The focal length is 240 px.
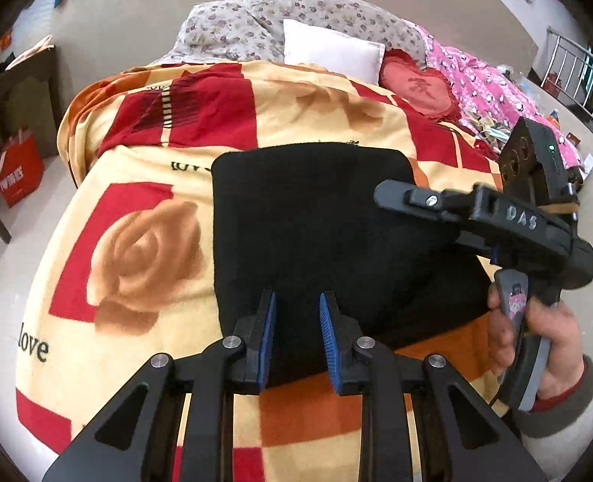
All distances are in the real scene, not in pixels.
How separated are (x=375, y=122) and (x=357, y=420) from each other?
375 mm

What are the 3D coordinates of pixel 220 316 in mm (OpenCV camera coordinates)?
(-49, 49, 144)

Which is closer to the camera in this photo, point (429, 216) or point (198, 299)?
point (429, 216)

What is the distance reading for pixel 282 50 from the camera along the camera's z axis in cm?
66.3

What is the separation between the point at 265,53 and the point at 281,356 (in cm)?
91.4

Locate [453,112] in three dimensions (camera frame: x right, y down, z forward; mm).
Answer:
(675, -552, 748)

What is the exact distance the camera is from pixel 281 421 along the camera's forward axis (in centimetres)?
11.5

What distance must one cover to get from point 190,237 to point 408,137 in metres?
0.35

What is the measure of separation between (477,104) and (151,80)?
1.40 meters

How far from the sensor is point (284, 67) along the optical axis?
0.40 metres

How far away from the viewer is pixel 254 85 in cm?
28.0

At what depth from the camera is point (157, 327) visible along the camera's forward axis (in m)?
0.13

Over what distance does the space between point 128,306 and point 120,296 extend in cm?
1.0

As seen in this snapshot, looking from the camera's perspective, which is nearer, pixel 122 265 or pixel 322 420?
pixel 322 420

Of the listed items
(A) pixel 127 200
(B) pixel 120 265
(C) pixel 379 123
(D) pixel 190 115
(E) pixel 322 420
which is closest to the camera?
(E) pixel 322 420

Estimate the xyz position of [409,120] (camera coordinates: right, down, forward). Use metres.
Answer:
(0.193, -0.206, 0.336)

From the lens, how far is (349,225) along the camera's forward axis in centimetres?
16.0

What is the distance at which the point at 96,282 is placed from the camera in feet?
0.45

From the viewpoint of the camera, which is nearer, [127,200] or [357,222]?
[357,222]

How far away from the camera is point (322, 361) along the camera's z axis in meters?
0.13

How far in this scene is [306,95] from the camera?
29.6cm

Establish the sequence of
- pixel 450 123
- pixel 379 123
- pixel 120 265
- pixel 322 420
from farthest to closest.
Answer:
1. pixel 450 123
2. pixel 379 123
3. pixel 120 265
4. pixel 322 420

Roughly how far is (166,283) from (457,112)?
118.1 centimetres
